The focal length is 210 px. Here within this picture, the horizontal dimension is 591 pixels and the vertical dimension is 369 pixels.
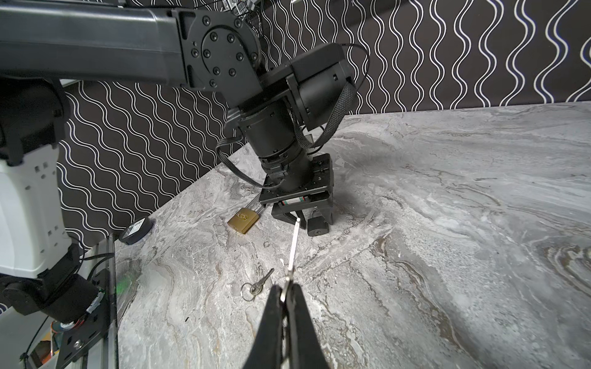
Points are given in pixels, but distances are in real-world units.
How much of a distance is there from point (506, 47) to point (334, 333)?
1.786 feet

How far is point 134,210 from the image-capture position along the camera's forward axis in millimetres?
677

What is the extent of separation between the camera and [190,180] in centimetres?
77.8

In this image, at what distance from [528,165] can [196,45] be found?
16.70 inches

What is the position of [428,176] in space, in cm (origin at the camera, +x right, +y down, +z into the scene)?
(23.2, -0.4, 33.2)

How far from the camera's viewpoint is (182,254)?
427 mm

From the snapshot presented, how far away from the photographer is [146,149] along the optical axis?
2.197ft

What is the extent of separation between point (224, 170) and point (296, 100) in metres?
0.541

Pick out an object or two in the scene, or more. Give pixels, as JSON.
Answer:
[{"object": "silver key", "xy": [293, 246]}]

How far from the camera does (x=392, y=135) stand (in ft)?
1.516

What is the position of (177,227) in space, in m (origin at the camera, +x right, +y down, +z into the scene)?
(-0.272, 0.116, 0.523)

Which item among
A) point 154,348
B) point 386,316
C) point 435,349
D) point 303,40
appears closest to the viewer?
point 435,349

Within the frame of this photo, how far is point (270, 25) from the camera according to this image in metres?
0.729

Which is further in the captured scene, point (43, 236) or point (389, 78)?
point (389, 78)

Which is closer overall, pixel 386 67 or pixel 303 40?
pixel 386 67

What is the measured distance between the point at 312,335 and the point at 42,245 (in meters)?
0.418

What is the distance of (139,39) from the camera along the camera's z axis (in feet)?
0.542

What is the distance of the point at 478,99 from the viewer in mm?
443
